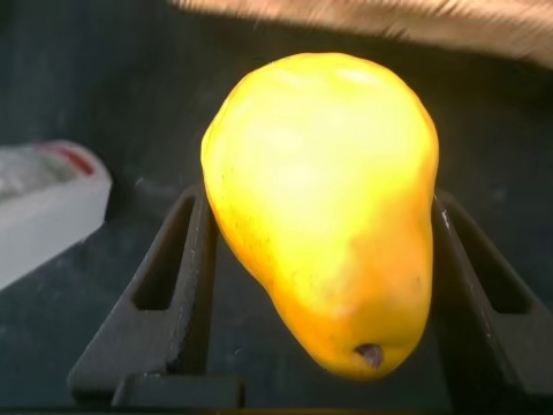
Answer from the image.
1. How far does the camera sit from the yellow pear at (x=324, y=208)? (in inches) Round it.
Approximately 3 inches.
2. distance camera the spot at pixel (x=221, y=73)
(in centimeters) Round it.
Around 21 centimeters.
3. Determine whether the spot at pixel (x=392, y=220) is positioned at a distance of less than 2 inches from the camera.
No
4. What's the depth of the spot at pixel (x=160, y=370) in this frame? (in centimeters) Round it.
7 centimeters or so.
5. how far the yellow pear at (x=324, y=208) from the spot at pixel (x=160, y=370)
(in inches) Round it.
I get 2 inches.
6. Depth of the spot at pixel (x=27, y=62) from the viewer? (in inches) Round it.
It's roughly 8 inches from the lens.
